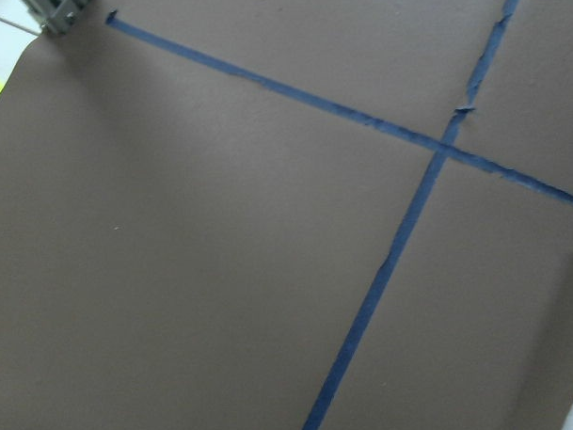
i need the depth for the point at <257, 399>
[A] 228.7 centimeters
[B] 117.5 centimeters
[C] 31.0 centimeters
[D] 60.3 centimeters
[C]
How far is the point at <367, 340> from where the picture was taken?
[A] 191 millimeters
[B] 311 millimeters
[B]
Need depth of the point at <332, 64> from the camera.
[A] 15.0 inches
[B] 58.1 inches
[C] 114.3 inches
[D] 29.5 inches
[A]
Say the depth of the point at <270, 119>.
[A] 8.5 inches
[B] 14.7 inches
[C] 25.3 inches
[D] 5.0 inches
[B]
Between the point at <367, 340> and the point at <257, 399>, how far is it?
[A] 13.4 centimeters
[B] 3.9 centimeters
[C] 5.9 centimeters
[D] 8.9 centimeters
[D]
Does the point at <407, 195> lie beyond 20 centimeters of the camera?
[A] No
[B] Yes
[B]
